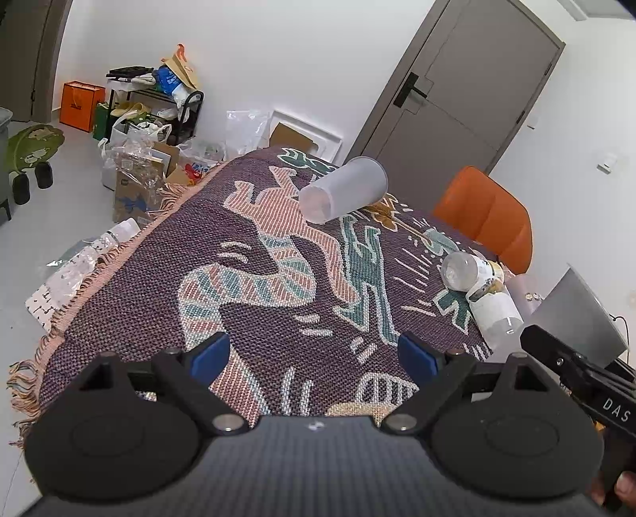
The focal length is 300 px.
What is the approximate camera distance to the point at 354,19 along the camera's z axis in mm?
1228

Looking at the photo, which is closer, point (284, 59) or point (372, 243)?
point (372, 243)

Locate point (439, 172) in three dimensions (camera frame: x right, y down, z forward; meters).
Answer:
(0.806, -0.599, 1.736)

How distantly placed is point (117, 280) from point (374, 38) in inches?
69.31

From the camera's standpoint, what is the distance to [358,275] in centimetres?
35.4

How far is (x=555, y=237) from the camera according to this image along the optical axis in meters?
1.025

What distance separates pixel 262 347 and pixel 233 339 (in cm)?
2.4

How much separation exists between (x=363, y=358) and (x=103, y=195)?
1.587 m

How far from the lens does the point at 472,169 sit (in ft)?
2.762

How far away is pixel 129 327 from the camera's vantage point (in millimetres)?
182

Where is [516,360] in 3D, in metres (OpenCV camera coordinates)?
(0.071, 0.034, 0.083)

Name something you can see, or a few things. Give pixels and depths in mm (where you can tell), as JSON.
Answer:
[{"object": "white bottle", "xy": [495, 314], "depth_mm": 351}, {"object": "cloth", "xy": [258, 286], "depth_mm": 274}, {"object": "orange chair", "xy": [485, 215], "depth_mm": 910}, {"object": "clear dome-lidded cup", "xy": [461, 271]}]

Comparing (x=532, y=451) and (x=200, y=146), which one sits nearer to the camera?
(x=532, y=451)

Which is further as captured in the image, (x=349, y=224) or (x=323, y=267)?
(x=349, y=224)

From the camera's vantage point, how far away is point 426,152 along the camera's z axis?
1670 millimetres

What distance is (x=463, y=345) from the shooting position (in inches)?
13.65

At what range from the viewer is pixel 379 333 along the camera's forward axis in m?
0.296

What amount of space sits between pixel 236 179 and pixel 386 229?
0.826ft
